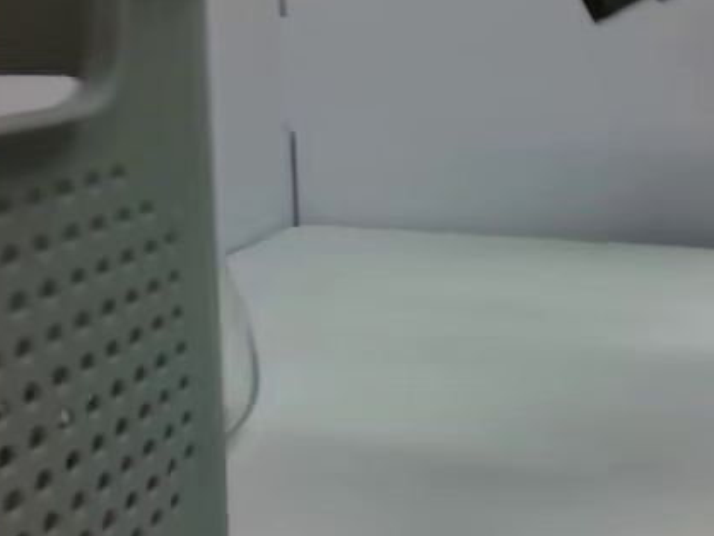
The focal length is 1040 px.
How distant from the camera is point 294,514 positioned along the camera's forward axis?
0.372 meters

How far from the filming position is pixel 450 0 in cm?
76.9

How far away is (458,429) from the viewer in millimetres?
440

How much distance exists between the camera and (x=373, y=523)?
364mm

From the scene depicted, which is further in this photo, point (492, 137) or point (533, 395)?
point (492, 137)

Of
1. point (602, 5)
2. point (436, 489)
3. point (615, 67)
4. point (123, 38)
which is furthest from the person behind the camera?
point (615, 67)

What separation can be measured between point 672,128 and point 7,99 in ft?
1.442

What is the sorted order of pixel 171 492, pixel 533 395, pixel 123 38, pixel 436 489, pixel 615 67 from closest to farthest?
1. pixel 123 38
2. pixel 171 492
3. pixel 436 489
4. pixel 533 395
5. pixel 615 67

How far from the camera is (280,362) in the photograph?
0.533 meters

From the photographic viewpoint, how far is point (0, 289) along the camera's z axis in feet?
0.699

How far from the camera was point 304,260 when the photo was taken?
74.0 centimetres

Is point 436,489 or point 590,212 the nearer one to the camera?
point 436,489

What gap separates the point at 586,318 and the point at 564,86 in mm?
238

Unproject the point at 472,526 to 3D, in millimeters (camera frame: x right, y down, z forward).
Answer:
(40, 90, 358)

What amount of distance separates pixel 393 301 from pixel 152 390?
1.211 ft

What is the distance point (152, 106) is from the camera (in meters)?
0.258

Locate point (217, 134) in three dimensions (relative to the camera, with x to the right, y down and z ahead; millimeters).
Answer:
(-99, -95, 752)

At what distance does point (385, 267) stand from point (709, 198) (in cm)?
23.7

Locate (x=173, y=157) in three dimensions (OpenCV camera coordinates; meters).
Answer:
(-0.047, -0.028, 0.269)

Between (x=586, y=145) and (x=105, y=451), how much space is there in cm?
57.5

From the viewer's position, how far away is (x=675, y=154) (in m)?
0.739

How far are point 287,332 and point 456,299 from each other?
111mm

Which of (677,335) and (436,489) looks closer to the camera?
(436,489)
